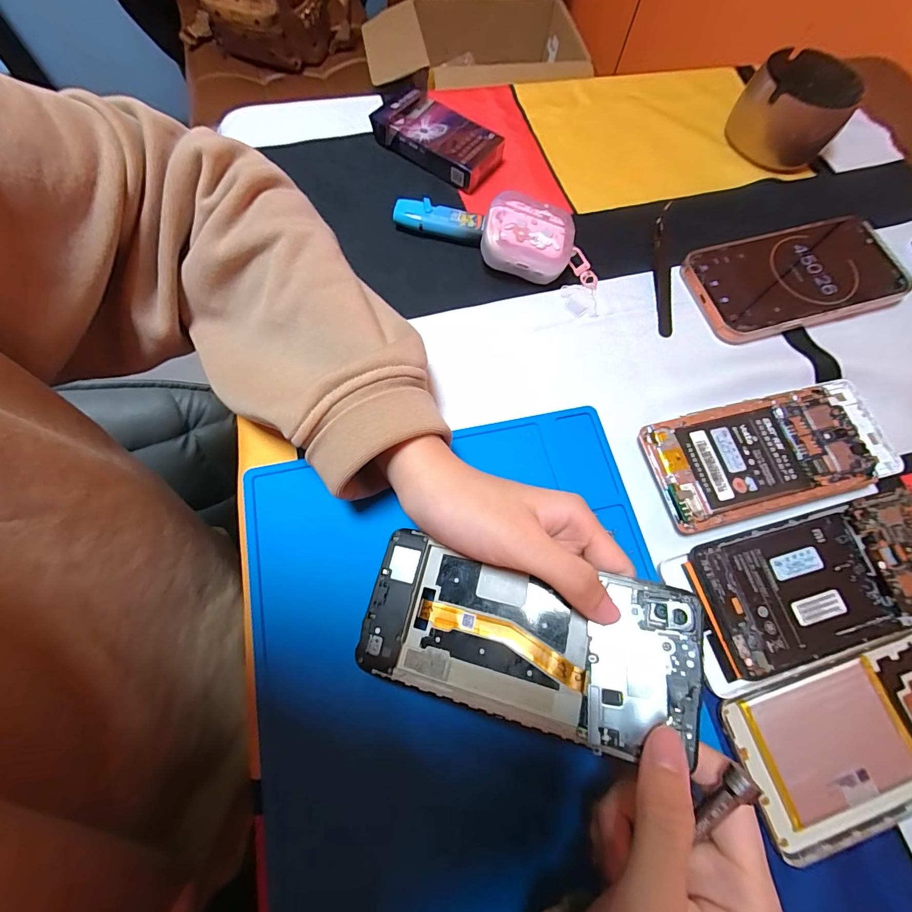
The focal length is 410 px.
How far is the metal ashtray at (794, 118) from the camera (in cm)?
36.0
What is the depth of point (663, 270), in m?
0.319
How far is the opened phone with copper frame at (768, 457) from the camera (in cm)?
26.8
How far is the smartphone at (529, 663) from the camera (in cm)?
18.9
